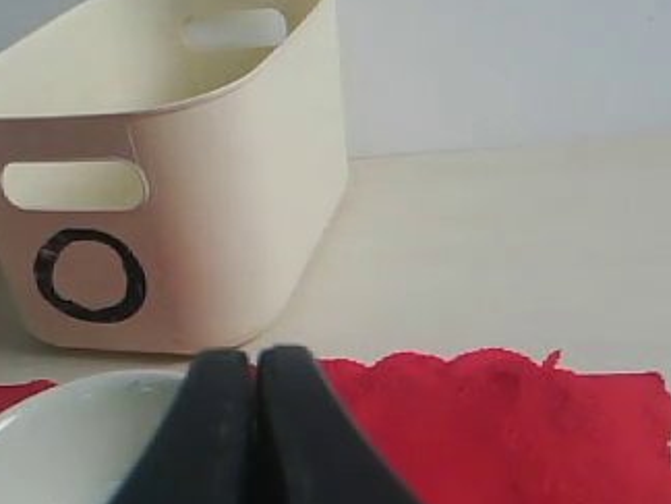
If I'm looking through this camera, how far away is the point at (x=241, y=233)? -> 43.5 cm.
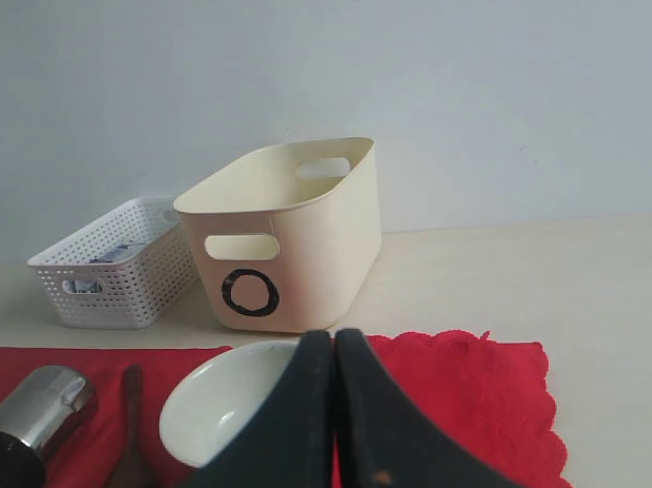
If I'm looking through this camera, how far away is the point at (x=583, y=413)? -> 34.4 cm.
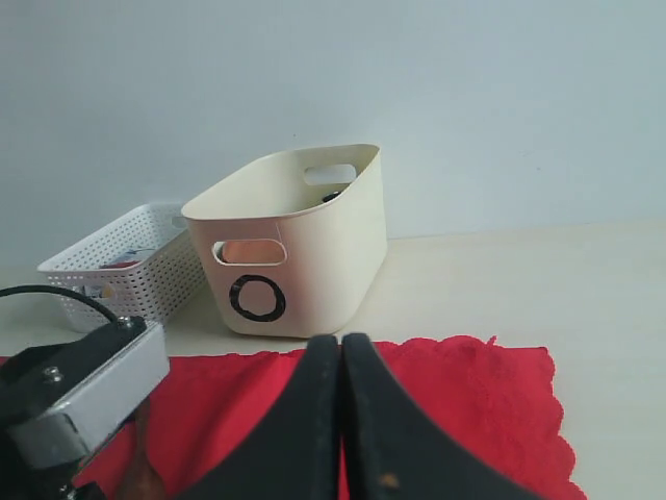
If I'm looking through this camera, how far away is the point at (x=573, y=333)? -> 45.4 cm.
